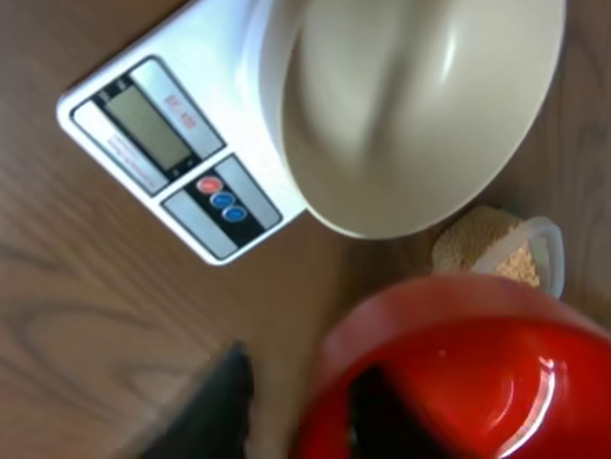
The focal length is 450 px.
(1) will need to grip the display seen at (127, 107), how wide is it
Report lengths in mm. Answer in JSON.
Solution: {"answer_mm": 19}
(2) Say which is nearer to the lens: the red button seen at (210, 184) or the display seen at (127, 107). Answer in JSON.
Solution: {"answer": "display"}
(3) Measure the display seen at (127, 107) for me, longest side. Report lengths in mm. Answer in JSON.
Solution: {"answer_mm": 50}
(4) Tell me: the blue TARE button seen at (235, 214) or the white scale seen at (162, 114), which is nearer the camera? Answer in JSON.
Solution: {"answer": "white scale"}
